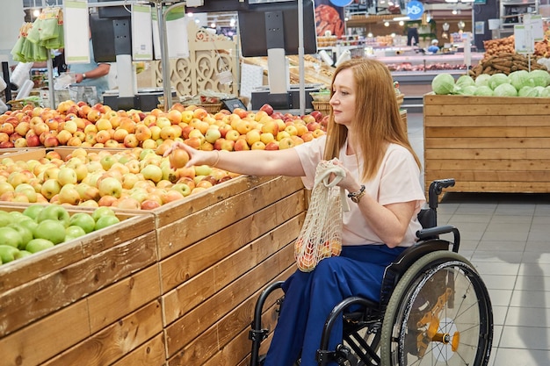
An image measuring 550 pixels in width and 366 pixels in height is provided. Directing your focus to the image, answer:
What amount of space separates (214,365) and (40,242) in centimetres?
106

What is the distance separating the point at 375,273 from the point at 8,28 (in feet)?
35.2

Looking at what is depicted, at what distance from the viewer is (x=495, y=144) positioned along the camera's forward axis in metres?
6.70

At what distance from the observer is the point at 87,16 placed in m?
4.83

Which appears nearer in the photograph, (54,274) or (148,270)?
(54,274)

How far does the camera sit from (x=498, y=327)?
13.0 feet

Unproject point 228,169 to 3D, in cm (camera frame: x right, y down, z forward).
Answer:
(-19, -5, 310)

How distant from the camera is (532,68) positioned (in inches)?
351

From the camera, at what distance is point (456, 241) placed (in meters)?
3.10

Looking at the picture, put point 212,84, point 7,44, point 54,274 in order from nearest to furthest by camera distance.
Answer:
point 54,274
point 212,84
point 7,44

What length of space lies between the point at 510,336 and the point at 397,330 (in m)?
1.49

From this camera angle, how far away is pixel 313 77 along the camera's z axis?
7.64 m

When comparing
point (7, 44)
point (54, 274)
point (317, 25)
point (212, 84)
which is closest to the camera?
point (54, 274)

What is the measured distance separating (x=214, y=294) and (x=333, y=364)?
597 millimetres

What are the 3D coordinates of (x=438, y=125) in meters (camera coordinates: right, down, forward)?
(1.46, -0.51, 6.76)

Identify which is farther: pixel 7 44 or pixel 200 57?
pixel 7 44

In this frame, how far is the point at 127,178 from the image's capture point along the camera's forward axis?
3051 mm

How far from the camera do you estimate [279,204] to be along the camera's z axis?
354cm

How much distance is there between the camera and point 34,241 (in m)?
2.16

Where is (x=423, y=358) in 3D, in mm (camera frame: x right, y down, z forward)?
(567, 673, 2910)

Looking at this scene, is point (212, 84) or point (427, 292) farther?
point (212, 84)

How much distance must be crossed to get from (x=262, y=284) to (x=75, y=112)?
71.1 inches

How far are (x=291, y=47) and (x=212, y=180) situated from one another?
261 centimetres
